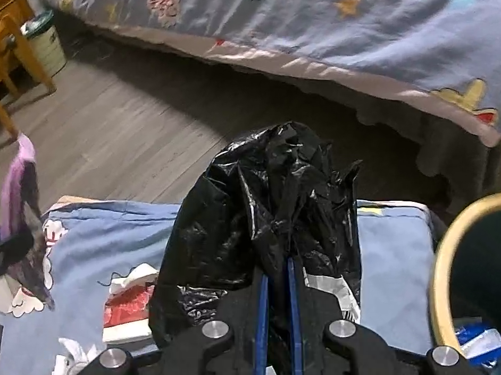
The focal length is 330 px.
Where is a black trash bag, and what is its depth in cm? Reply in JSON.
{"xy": [272, 198], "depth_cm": 12.8}
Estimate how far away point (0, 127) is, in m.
1.018
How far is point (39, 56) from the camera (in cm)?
109.2
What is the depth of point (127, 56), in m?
1.156
